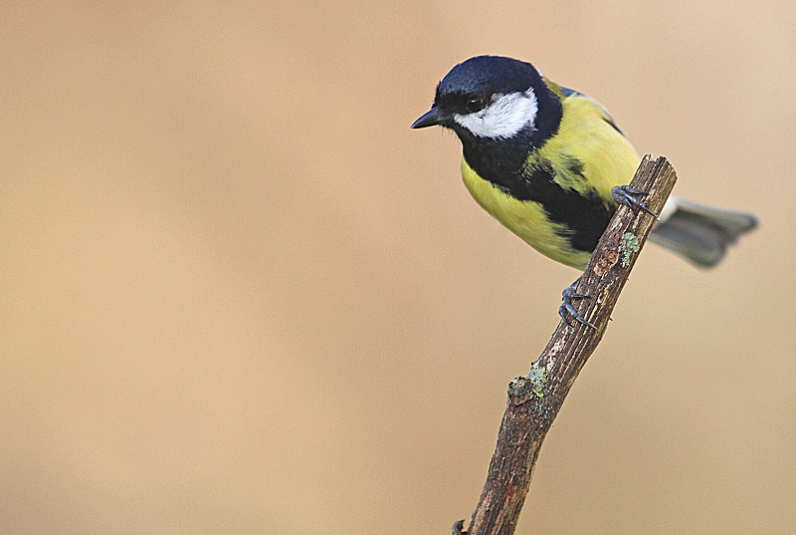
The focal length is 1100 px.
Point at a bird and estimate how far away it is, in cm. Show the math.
Position in the image: (560, 166)
Endpoints: (438, 89), (712, 265)
Size in the image = √((712 - 438)² + (265 - 89)²) = 326 px
Physical size ≈ 9.8 cm
Distance = focal length · physical size / size in the image = 1100 · 9.8 / 326 = 33.1 cm
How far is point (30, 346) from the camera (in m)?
0.474
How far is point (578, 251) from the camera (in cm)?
34.7
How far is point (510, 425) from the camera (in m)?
0.273
